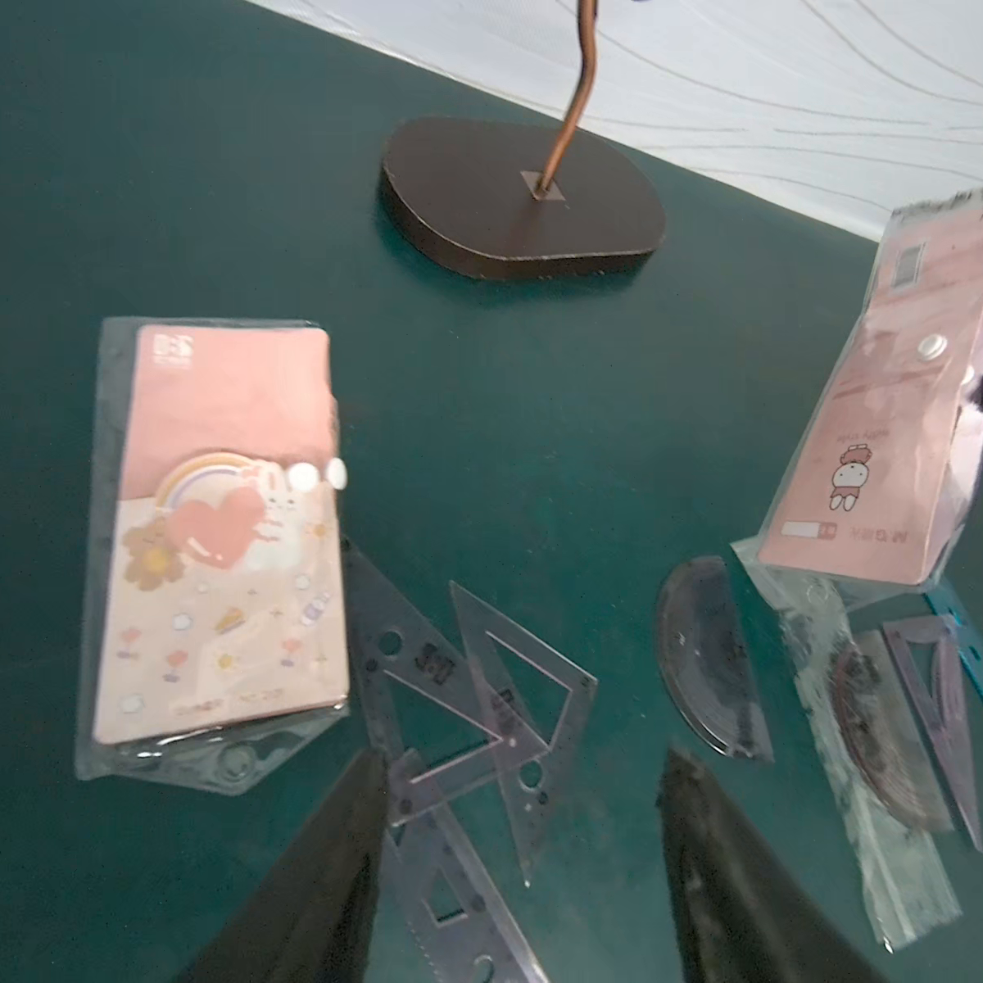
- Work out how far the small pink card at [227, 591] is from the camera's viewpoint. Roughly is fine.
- 20 cm
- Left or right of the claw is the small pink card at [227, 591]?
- Left
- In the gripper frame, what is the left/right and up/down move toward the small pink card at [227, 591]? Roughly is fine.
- 11 cm to the left, 4 cm down
